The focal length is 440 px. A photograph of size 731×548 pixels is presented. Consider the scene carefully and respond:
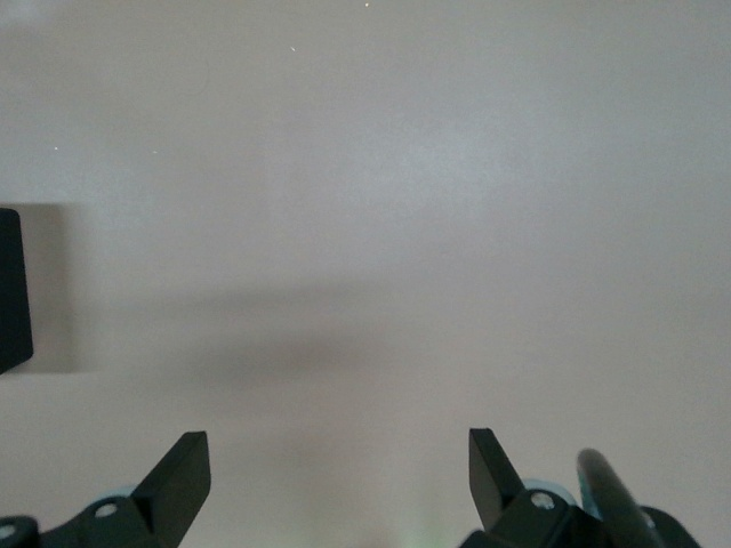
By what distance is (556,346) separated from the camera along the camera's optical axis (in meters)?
0.65

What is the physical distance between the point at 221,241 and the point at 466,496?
1.758 feet

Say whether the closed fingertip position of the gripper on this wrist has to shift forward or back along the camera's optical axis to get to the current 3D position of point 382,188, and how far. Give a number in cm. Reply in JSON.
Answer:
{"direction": "forward", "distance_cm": 45.6}

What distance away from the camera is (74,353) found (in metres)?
0.66

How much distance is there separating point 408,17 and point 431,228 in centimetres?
28.5

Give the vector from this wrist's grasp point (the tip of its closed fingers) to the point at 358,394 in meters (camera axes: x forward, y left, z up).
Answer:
(0.496, 0.005, -0.118)

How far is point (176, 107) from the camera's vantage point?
0.61 metres

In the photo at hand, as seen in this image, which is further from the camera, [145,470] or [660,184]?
[145,470]

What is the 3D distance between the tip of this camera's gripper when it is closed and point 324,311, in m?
0.48

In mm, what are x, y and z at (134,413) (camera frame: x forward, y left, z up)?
(669, 357, -211)

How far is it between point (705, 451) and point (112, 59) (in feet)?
3.39

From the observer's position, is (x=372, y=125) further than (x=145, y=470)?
No

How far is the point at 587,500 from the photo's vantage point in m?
0.12

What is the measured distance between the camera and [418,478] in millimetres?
678

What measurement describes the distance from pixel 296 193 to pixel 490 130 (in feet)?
0.93

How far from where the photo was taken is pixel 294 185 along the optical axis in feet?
2.04

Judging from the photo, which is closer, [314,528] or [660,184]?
[660,184]

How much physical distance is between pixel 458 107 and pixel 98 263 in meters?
0.56

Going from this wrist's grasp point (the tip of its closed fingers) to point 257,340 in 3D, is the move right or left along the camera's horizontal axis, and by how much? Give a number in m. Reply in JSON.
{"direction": "left", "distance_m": 0.152}

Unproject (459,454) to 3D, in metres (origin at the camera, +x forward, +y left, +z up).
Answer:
(0.672, -0.139, -0.274)

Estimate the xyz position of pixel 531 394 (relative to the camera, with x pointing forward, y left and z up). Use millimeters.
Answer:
(657, -244, -177)

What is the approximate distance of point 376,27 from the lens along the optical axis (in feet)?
1.94

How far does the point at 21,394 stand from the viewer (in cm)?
66.5

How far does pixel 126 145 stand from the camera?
24.22 inches

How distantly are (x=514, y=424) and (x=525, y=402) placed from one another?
0.04 m
